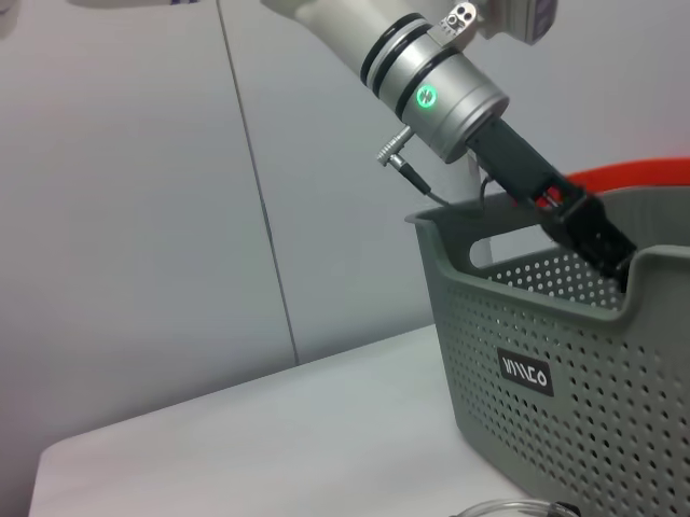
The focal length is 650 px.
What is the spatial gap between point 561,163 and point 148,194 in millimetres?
502

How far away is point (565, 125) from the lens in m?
0.777

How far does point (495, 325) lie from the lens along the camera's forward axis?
436 millimetres

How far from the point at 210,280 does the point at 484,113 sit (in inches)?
20.23

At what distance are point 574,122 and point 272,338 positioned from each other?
0.473 metres

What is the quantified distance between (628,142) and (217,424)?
0.582 meters

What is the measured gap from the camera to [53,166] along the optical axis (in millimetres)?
767

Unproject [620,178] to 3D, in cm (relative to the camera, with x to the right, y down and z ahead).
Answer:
(25.4, -7.8, 62.2)

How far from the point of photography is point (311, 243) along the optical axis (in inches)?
34.87

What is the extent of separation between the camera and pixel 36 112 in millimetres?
752

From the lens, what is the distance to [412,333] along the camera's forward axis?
882 mm

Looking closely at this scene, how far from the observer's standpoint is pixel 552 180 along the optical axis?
1.434ft

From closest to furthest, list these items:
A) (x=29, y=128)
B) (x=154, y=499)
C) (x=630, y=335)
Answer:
(x=630, y=335), (x=154, y=499), (x=29, y=128)

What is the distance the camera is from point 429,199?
92.7 centimetres

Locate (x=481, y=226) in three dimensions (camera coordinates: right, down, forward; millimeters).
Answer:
(118, -31, 596)

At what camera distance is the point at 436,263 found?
495 mm

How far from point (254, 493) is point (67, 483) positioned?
223 millimetres

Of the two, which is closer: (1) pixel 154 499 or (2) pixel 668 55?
(1) pixel 154 499

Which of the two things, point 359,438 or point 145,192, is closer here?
point 359,438

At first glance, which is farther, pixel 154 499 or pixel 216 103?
pixel 216 103

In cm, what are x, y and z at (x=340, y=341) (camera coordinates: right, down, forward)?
(-1.6, 11.5, 92.1)

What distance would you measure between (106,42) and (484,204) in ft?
1.580

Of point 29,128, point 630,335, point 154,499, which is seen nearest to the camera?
point 630,335
